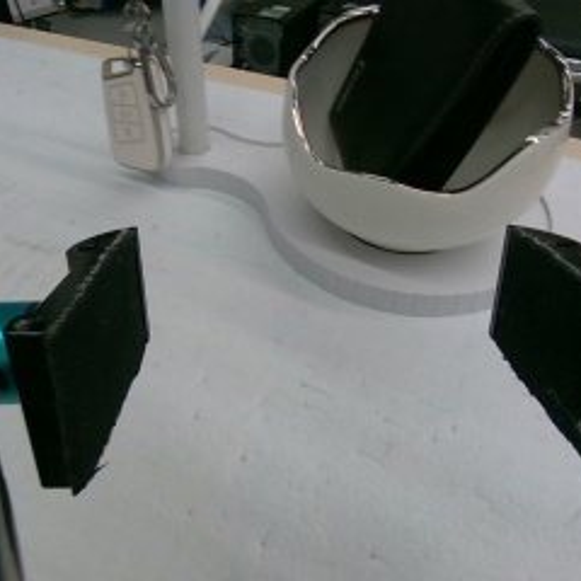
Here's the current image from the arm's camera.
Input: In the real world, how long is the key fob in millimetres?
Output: 62
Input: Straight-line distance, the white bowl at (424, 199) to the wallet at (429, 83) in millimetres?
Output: 48
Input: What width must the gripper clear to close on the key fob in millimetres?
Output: 34
